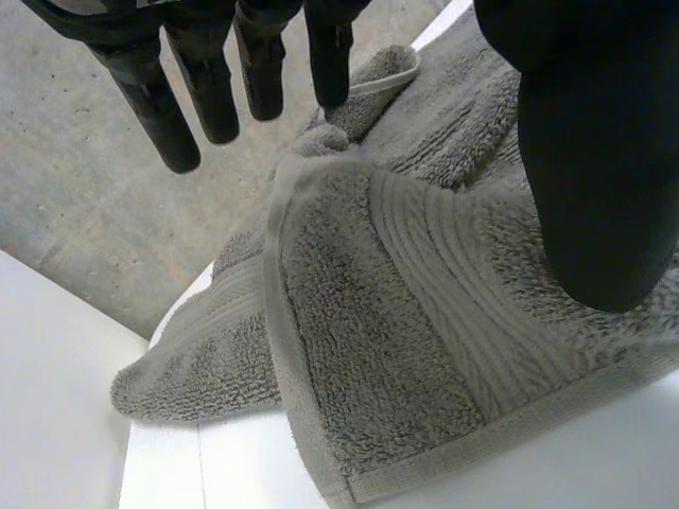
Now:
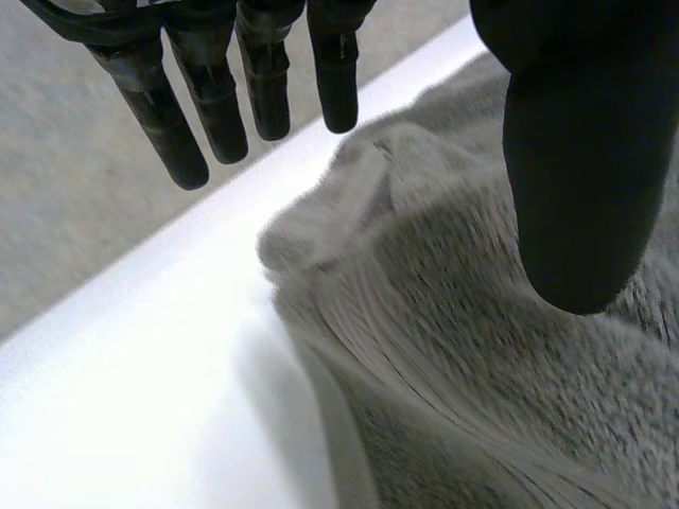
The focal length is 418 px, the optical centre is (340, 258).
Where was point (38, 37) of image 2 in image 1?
out of view
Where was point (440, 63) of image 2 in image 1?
out of view
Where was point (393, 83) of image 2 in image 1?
out of view
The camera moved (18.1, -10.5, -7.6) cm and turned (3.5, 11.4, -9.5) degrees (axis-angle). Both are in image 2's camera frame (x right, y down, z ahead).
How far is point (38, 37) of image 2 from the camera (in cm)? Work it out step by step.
Match in image 1: out of view, so can't triangulate
Depth by eye ≈ 48.3 cm
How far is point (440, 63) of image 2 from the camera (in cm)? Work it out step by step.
Match in image 1: out of view, so can't triangulate
Depth by eye ≈ 58.0 cm
